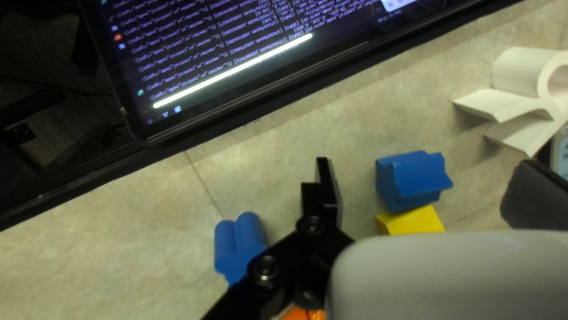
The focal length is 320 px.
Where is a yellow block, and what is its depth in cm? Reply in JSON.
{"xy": [409, 222], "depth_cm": 25.0}
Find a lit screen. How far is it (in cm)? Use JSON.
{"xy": [237, 59], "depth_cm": 19.6}
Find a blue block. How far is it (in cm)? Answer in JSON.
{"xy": [411, 177], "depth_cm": 22.8}
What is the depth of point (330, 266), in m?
0.084
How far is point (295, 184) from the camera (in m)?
0.249
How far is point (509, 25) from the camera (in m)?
0.236
